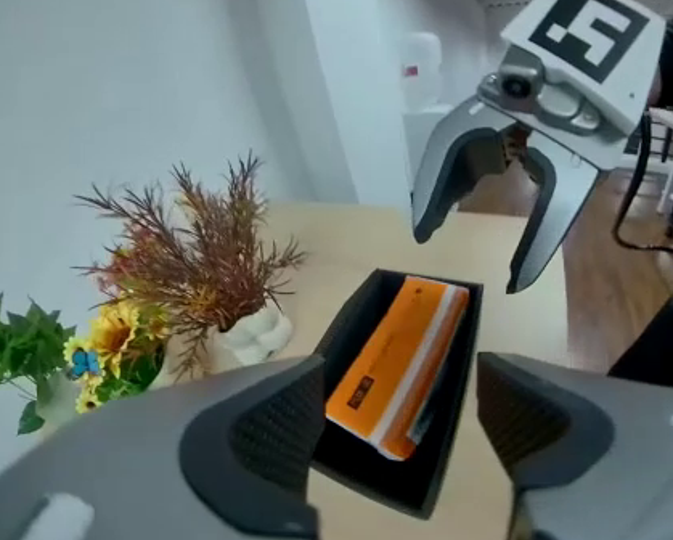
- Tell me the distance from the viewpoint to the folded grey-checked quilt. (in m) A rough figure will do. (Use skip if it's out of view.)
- skip
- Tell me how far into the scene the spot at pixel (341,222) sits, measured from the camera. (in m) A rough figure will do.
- 0.59 m.
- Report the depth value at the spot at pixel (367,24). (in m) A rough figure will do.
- 0.78 m.
